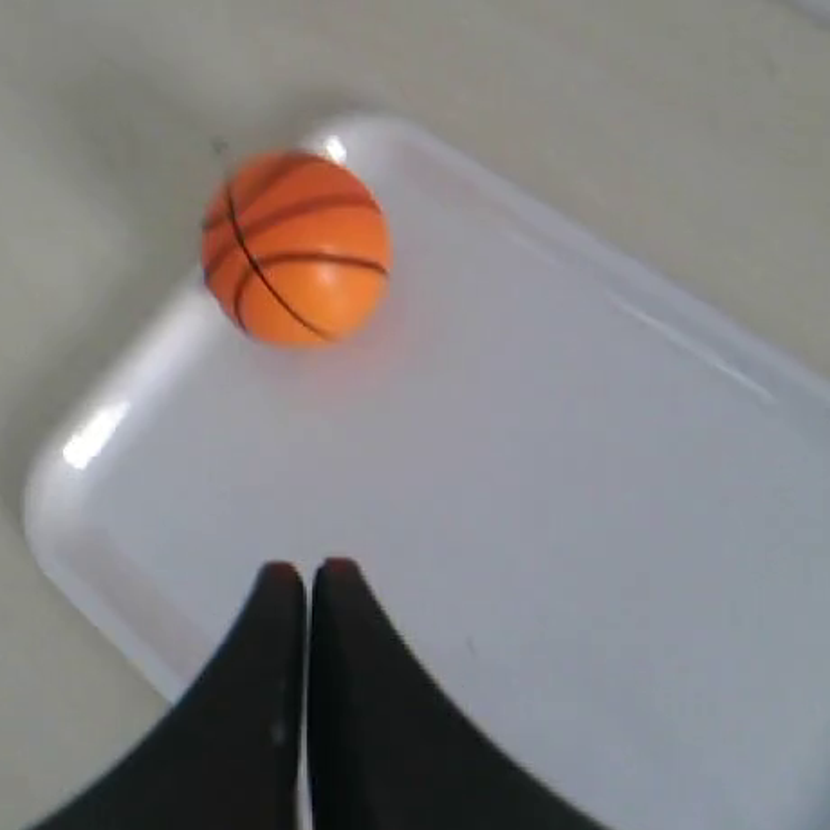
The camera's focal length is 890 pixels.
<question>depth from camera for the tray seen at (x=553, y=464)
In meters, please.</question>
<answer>0.279 meters.</answer>
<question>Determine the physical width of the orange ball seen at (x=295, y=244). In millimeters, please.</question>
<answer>Something like 56 millimeters.</answer>
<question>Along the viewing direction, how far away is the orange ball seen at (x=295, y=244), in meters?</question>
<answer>That's 0.251 meters.</answer>
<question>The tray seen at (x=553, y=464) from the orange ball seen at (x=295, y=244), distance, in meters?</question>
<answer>It's about 0.107 meters.</answer>
